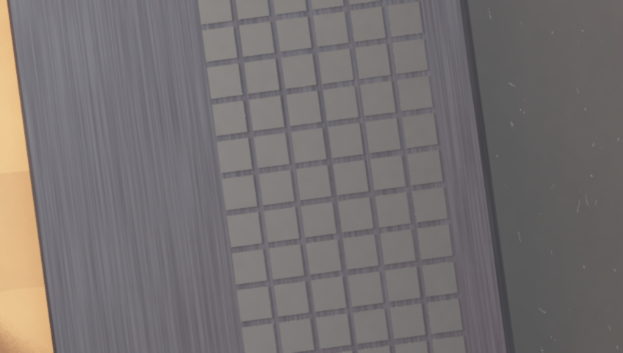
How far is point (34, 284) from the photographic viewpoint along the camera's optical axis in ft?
3.884

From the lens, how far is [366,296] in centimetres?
117.1

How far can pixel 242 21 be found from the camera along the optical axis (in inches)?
46.17

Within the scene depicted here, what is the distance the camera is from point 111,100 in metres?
1.172

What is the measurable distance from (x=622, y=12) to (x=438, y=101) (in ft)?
0.515

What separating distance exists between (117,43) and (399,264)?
0.597 ft

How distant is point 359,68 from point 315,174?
0.192ft

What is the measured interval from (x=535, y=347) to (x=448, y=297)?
5.5 centimetres

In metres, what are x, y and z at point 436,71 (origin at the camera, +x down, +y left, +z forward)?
(-0.053, -0.064, 1.173)

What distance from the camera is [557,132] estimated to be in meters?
1.102

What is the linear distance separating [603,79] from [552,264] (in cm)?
10.7

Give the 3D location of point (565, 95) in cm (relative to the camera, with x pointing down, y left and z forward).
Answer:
(-3.8, -12.0, 109.1)

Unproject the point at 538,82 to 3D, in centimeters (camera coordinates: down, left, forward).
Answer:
(-4.5, -11.0, 111.1)

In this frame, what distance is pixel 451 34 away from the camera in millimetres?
1173

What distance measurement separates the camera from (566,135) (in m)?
1.094

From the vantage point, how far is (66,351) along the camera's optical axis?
1.171 meters

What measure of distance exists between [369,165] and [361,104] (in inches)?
1.23

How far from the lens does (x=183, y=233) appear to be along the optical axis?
3.845 ft
